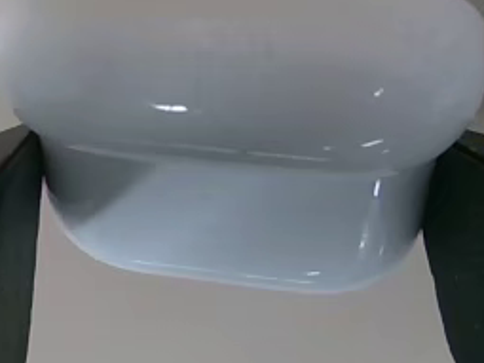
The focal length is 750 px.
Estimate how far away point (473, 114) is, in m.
0.079
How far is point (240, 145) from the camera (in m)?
0.082
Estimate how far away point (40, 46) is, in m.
0.082
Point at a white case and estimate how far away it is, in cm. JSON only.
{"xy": [236, 122], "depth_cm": 8.0}
